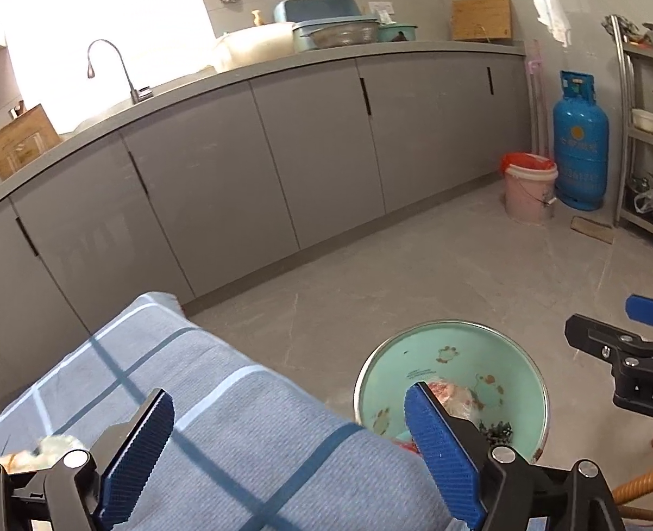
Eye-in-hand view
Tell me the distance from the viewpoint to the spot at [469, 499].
I'd estimate 6.0 centimeters.

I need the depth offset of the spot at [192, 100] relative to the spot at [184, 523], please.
My estimate is 71.9 centimeters.

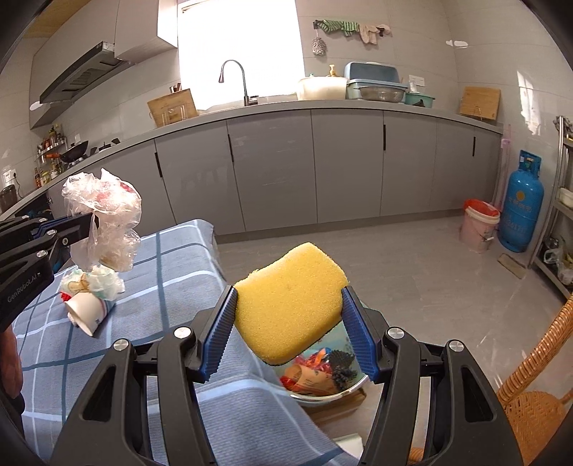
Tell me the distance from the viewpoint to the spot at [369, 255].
I'd estimate 112.1 centimeters.

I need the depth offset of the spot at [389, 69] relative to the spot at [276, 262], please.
My estimate is 96.9 centimeters.

